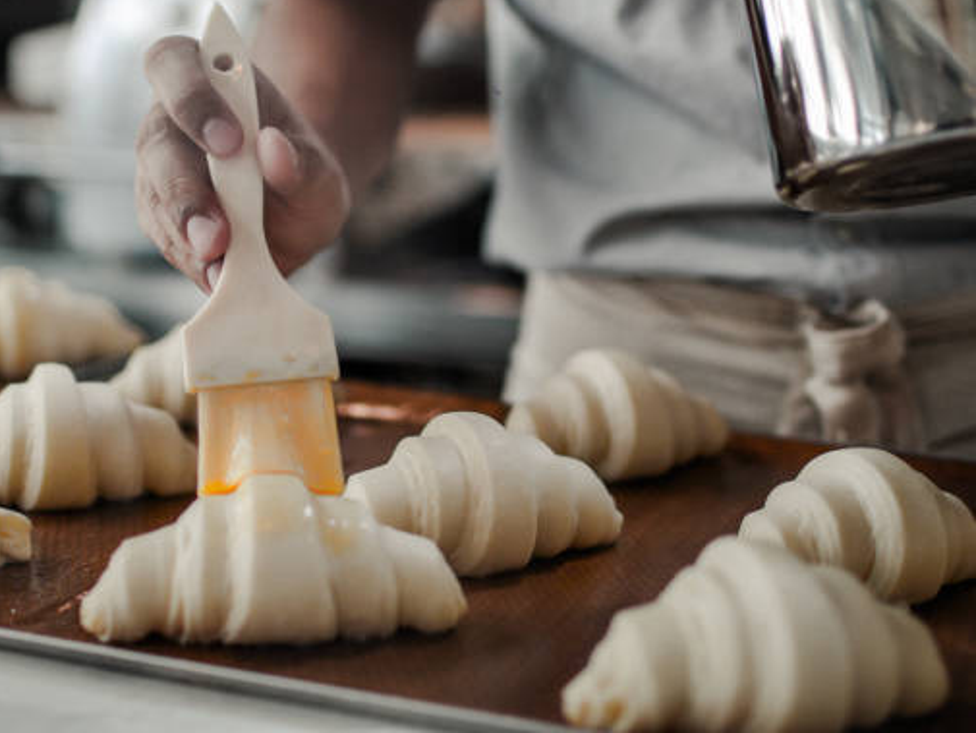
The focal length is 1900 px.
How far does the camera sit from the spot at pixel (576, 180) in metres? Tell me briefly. The spot at pixel (576, 180) appears at a camera distance of 0.962 m.
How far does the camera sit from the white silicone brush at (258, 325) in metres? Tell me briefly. The white silicone brush at (258, 325) appears at a camera distance of 0.711 m.
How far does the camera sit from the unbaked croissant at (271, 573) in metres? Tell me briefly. The unbaked croissant at (271, 573) appears at a camera distance of 0.627 m.
